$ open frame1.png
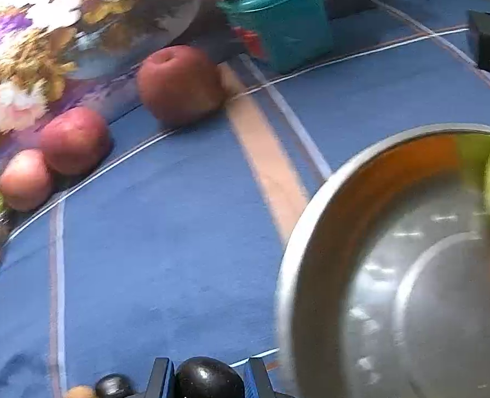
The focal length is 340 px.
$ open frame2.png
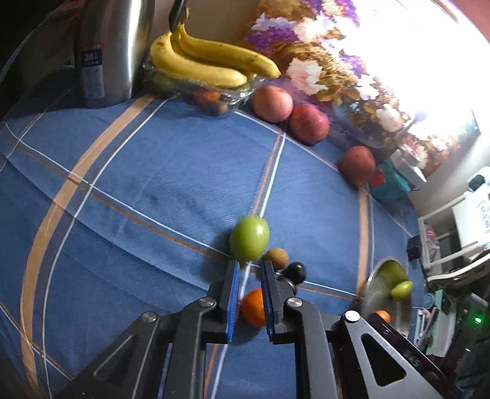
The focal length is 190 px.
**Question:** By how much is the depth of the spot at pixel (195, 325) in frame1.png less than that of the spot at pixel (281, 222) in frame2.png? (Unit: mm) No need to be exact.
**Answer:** 41

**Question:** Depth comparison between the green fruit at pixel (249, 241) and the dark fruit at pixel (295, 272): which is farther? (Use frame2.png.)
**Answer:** dark fruit

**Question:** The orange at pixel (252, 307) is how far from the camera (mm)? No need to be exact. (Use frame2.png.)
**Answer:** 158

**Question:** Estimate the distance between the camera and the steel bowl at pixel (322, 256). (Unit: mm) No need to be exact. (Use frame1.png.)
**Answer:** 173

